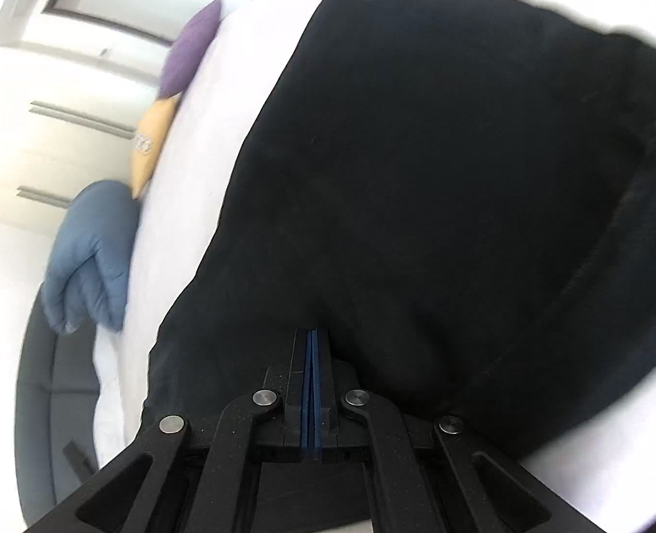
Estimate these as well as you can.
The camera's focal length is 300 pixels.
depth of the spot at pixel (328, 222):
142 millimeters
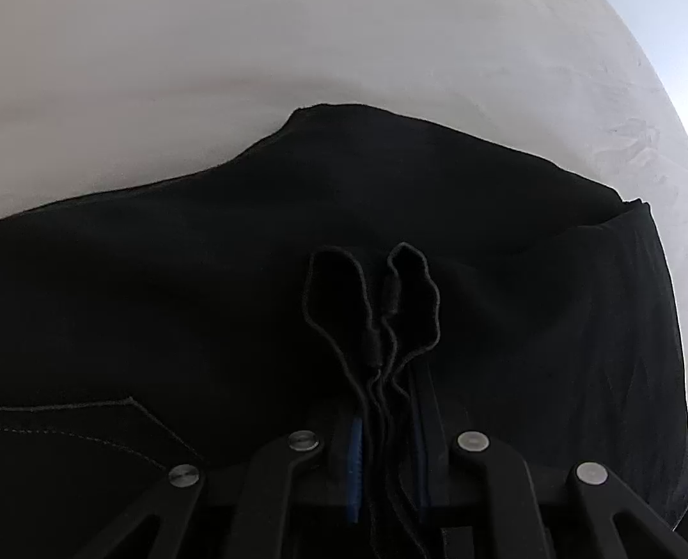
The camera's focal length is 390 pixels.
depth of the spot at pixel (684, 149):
342 millimeters
